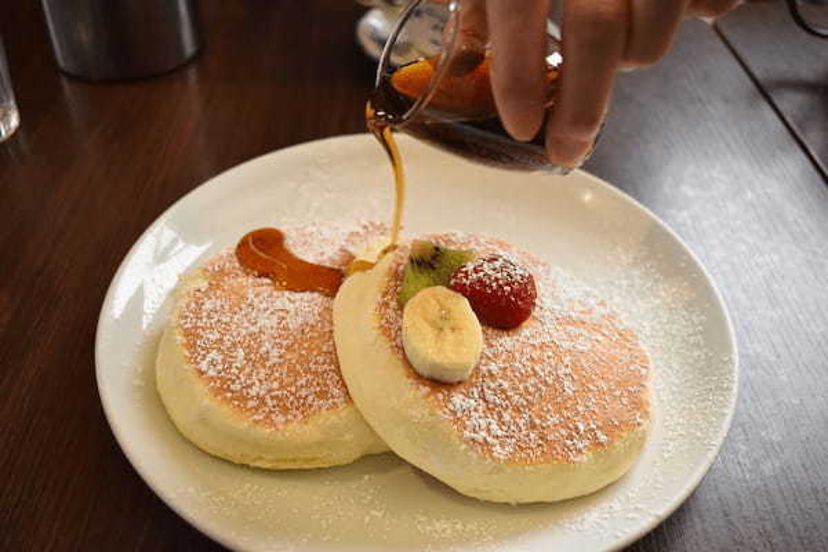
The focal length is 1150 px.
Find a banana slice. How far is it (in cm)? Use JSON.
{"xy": [442, 334], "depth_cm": 38.1}
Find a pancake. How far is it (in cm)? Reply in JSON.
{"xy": [514, 391], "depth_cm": 38.4}
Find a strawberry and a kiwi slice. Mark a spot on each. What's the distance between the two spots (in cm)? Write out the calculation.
Strawberry: pixel (497, 290), depth: about 39.5 cm
Kiwi slice: pixel (429, 268), depth: about 41.2 cm
Offset across the image: about 2.4 cm
Depth offset = 41.2 - 39.5 = 1.7 cm
Distance = sqrt(offset across the image^2 + depth offset^2) = sqrt(2.4^2 + 1.7^2) = 2.9 cm
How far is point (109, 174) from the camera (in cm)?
52.0
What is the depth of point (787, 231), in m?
0.51
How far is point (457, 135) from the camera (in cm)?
37.6
